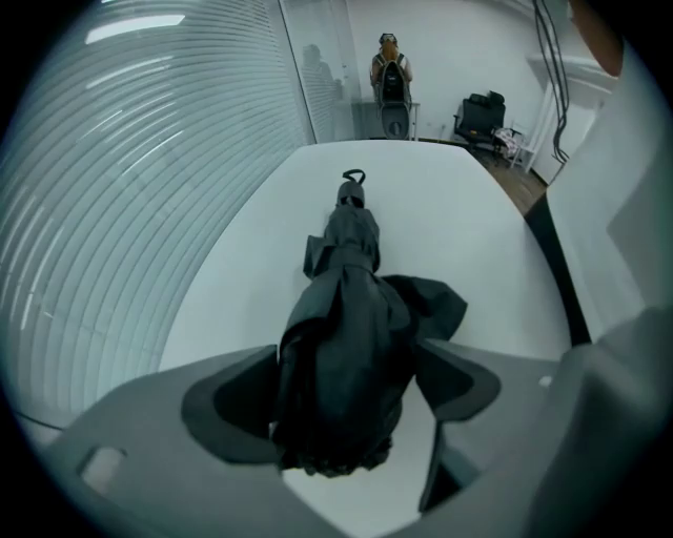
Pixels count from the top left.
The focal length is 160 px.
<question>Give a pixel on any table, and its distance along the optical axis in meters.</question>
<answer>(443, 221), 0.237 meters</answer>
<question>Need depth of the spot at (198, 193) from the camera. Measure in meters.</question>
<answer>0.249 meters</answer>
<question>The spot at (313, 222) or the spot at (267, 200): which one is nearer the camera?</question>
<answer>The spot at (313, 222)</answer>
